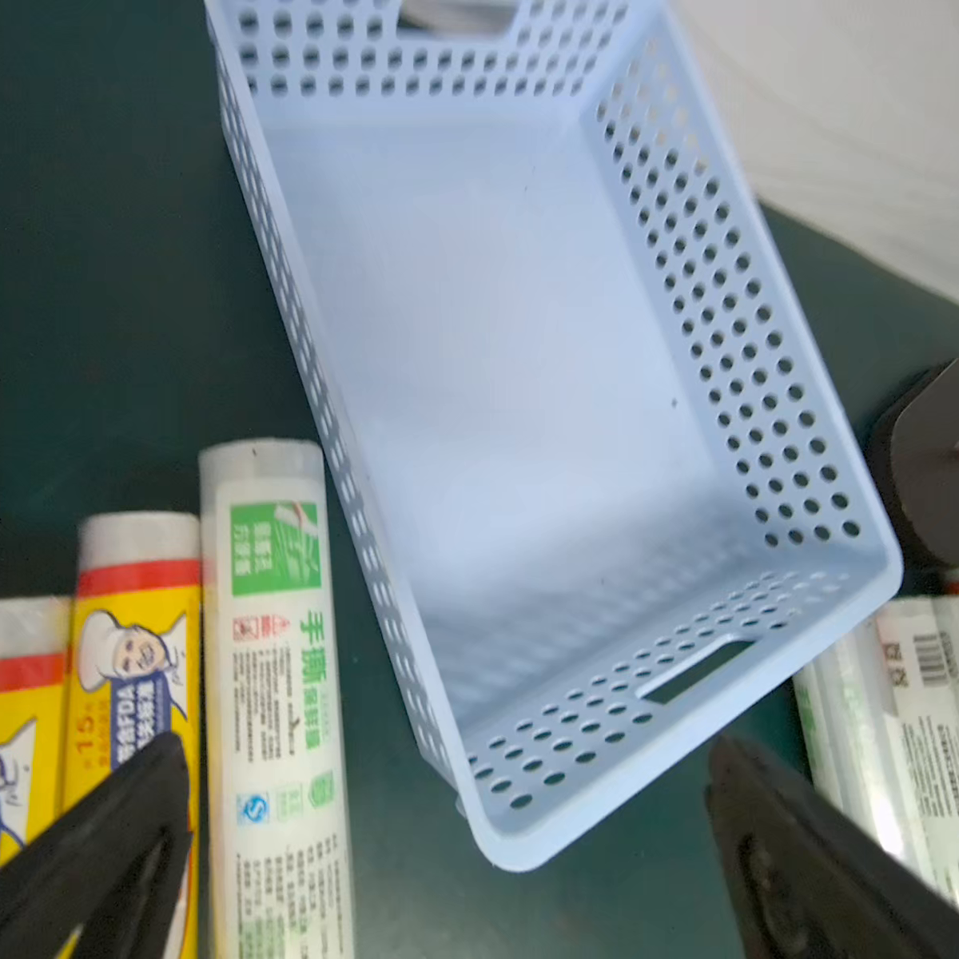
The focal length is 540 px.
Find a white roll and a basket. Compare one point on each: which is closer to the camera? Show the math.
White roll: pixel (269, 621), depth ≈ 19.1 cm
Basket: pixel (621, 531), depth ≈ 30.0 cm
Comparison: 19.1 < 30.0
Closer to the camera: white roll
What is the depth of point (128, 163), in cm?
25.0
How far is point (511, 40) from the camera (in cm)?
29.3
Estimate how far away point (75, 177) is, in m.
0.24
